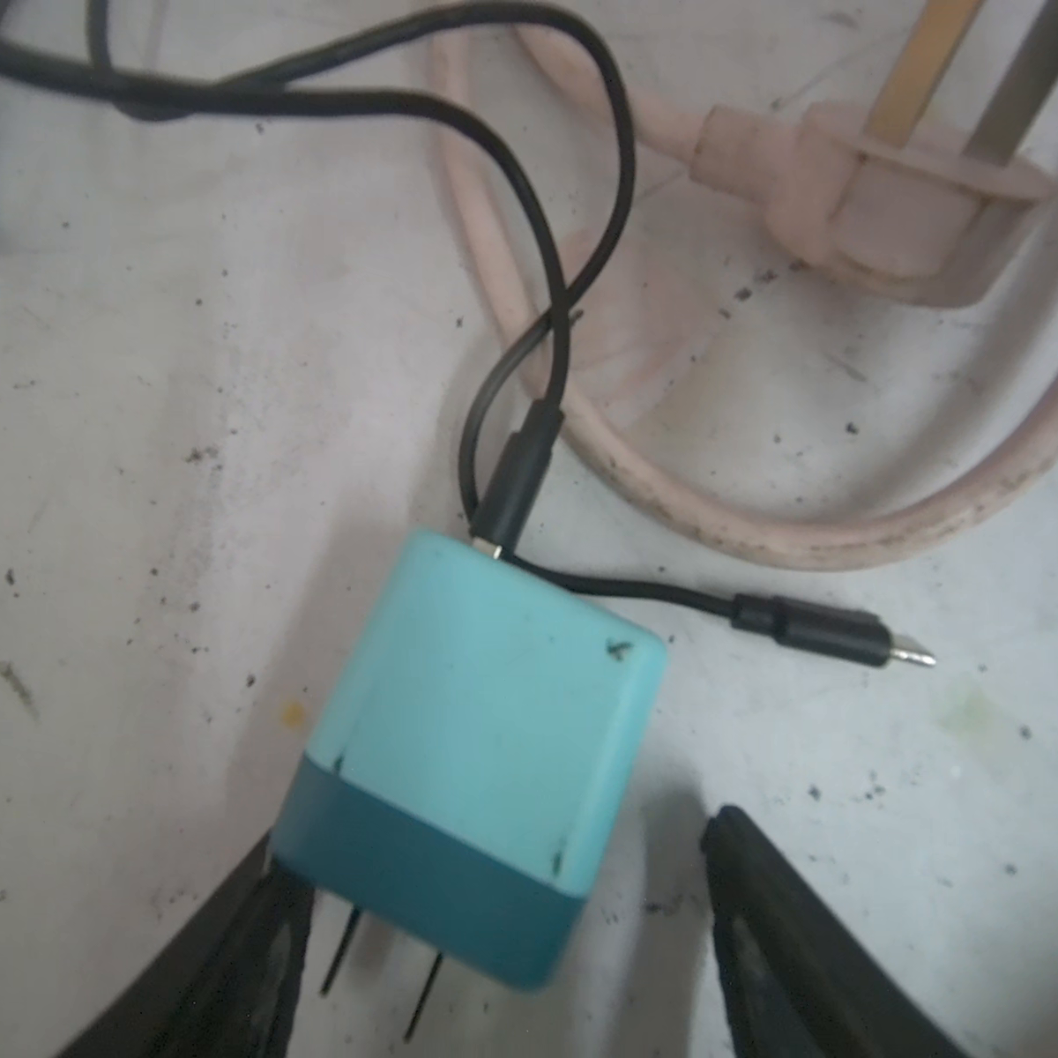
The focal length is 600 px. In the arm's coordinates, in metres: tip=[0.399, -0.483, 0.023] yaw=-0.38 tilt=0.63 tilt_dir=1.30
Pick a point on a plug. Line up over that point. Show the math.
Plug: at (476, 733)
Where the gripper would land: (509, 853)
Gap right in the picture ~ -0.003 m
Gap up in the picture ~ 0.021 m
Picture right, in the arm's axes = (cos(yaw), sin(yaw)) = (cos(-0.38), sin(-0.38)) = (0.929, -0.371)
Picture up, in the arm's axes = (-sin(yaw), cos(yaw)) = (0.371, 0.929)
Move = gap right * picture right + gap up * picture up = -0.003 * (0.929, -0.371) + 0.021 * (0.371, 0.929) = (0.005, 0.021) m
Target = tip + move = (0.399, -0.483) + (0.005, 0.021) = (0.404, -0.462) m
Distance to move = sqrt(0.005**2 + 0.021**2) = 0.022 m
Already lined up (within 0.02 m)? 0.022 >= 0.02, so no
